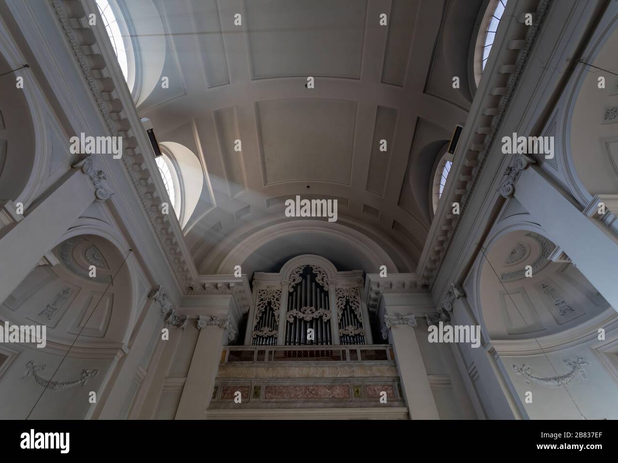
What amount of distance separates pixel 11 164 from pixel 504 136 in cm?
735

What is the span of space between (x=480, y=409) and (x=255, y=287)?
6.79m

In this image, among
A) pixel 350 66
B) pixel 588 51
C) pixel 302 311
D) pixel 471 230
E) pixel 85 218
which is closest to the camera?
pixel 588 51

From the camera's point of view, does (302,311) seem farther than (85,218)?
Yes

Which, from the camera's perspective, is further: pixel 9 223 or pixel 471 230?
pixel 471 230

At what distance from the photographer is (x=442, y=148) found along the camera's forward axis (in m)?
8.29

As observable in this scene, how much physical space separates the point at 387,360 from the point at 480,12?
7743 mm

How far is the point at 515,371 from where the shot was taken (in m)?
5.86

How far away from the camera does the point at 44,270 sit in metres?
6.20

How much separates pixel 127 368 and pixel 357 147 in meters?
8.14

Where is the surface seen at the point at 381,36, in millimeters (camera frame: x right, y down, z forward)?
(1690, -4562, 7371)

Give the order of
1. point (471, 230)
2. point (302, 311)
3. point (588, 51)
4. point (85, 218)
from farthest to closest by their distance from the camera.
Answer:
point (302, 311), point (471, 230), point (85, 218), point (588, 51)

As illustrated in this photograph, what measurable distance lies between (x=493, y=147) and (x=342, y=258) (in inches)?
274

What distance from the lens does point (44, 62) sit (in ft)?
14.0

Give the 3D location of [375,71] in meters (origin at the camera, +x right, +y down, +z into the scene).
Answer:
(1.69, -4.02, 7.95)

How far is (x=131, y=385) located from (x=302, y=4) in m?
9.11

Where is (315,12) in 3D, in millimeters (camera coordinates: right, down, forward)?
(162, -5059, 7316)

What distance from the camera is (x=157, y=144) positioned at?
7.10m

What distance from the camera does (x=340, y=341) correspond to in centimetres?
888

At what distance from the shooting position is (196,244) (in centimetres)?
993

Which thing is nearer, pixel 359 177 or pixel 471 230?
pixel 471 230

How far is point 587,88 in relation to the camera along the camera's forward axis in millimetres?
3954

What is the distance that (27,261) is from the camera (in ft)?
13.5
